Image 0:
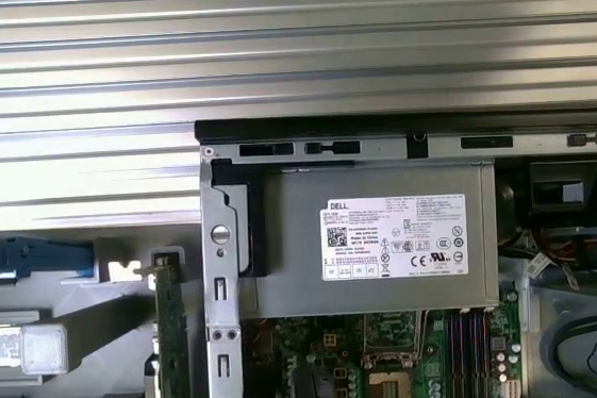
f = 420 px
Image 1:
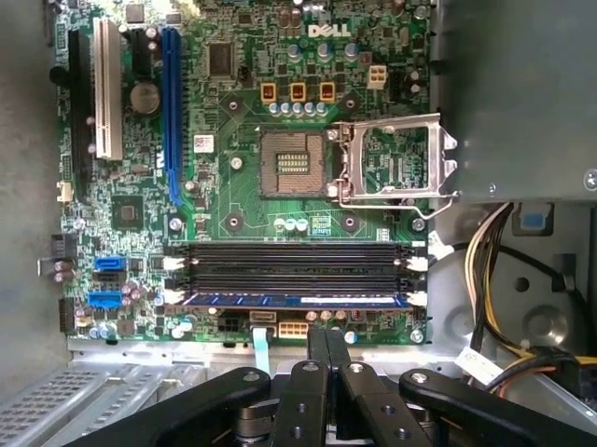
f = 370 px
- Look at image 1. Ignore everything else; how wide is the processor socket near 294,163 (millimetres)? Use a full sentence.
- The width across the processor socket near 294,163 works out to 40 mm.
